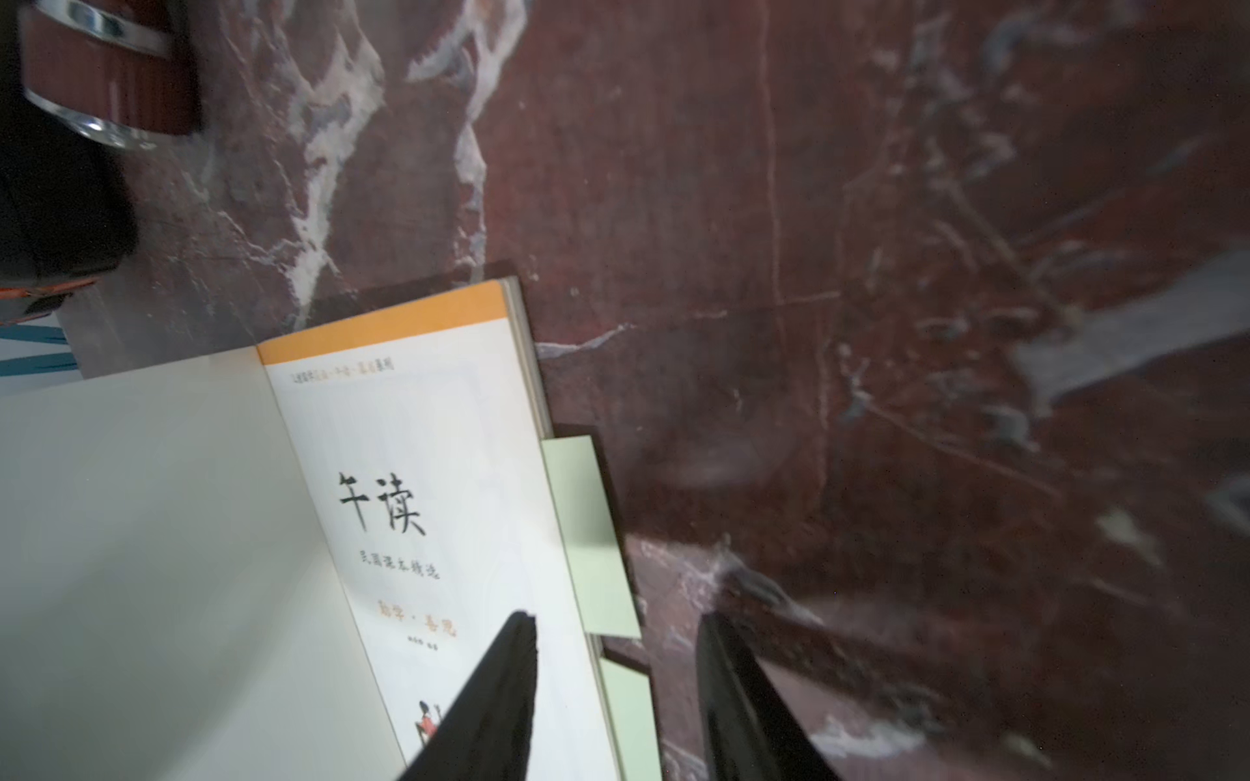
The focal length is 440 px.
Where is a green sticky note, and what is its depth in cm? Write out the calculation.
Position in the image: (601, 587)
Edge pixels: (564, 438), (613, 635)
Size in the image = sqrt((613 - 564)^2 + (635 - 438)^2) = 203 px
Actual size ≈ 5.3 cm
Depth = focal length * actual size / size in the image = 440 * 5.3 / 203 = 11.5 cm
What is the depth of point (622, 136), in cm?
8.0
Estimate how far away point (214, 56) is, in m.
0.15
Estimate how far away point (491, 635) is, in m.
0.15
